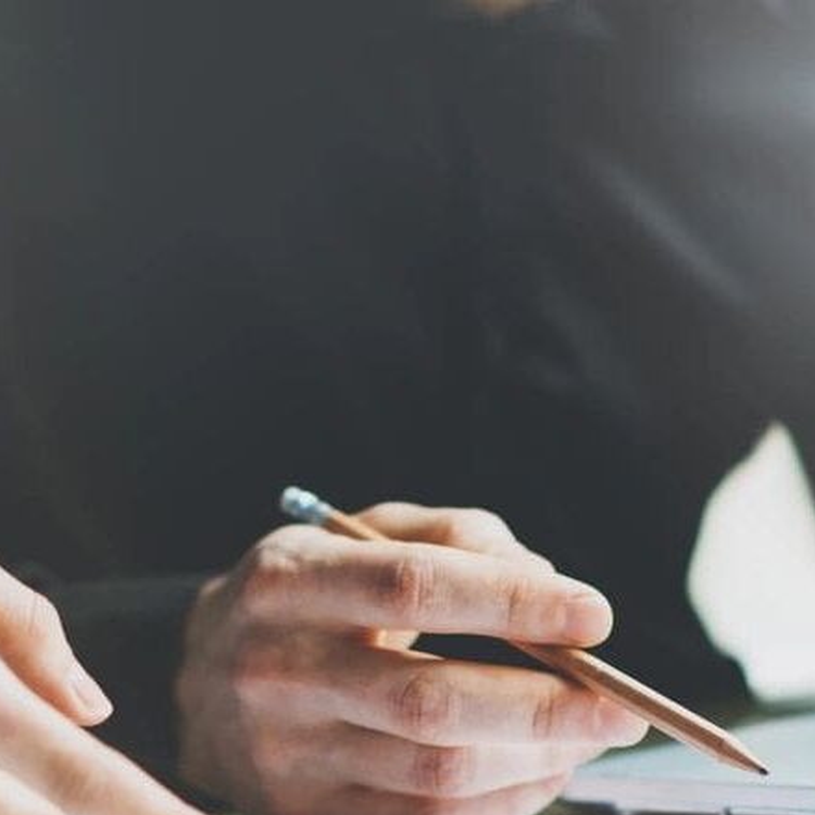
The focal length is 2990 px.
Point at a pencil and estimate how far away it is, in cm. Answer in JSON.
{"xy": [569, 660], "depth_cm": 69.4}
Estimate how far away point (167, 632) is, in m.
0.791
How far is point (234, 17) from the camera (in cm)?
80.7
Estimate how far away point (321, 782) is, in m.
0.752
